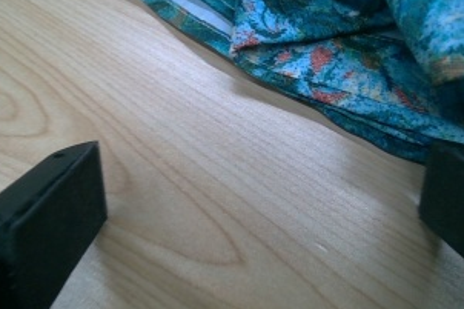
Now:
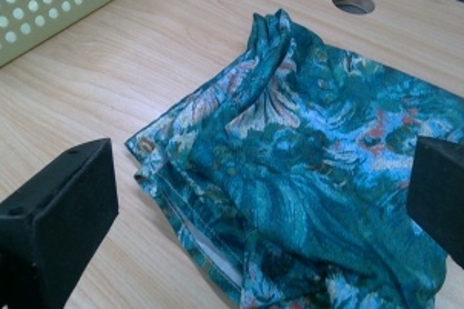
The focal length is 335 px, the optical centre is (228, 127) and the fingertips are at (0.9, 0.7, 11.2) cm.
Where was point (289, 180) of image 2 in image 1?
out of view
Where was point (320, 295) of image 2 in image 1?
[360, 39]
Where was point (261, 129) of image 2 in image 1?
out of view
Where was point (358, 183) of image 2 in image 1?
out of view
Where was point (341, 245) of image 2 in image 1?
out of view
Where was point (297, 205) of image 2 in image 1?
out of view
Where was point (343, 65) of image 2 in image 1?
out of view
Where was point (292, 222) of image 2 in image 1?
out of view
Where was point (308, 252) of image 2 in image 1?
out of view
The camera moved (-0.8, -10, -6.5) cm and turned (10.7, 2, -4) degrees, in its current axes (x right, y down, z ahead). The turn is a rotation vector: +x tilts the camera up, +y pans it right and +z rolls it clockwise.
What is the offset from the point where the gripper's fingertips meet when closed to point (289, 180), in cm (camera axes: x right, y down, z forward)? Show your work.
In image 1: out of view, so can't triangulate
Estimated depth ≈ 20.7 cm
Right of the camera = (x - centre x) · depth / focal length = (289 - 228) · 20.7 / 335 = 3.8 cm
Down from the camera = (y - centre y) · depth / focal length = (180 - 127) · 20.7 / 335 = 3.3 cm
From the fingertips = (right, down, depth) - fingertips = (3.8, 3.3, 20.7) - (0.9, 0.7, 11.2) = (2.9, 2.6, 9.5) cm
Between the fingers? no
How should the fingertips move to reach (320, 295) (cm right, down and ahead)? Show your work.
In image 1: (360, 39)
Lens distortion: small
Corrected for the turn = (360, 39) rotated by (-10.7, -2, 4) degrees = (347, 113)
Disparity in y = 113 - 295 = -182 px
Pixels from centre = 113 - 127 = -14 px
Depth = (focal length · move down - pixels from centre · move ahead) / disparity = (335 · (-10) - (-14) · (-6.5)) / (-182) = (-3350 - 91) / (-182) = -3441 / (-182) = 18.9 cm
Right of the camera = (x - centre x) · depth / focal length = (320 - 228) · 18.9 / 335 = 5.2 cm
Down from the camera = (y - centre y) · depth / focal length = (295 - 127) · 18.9 / 335 = 9.5 cm
From the fingertips = (right, down, depth) - fingertips = (5.2, 9.5, 18.9) - (0.9, 0.7, 11.2) = (4.3, 8.8, 7.7) cm
Between the fingers? no
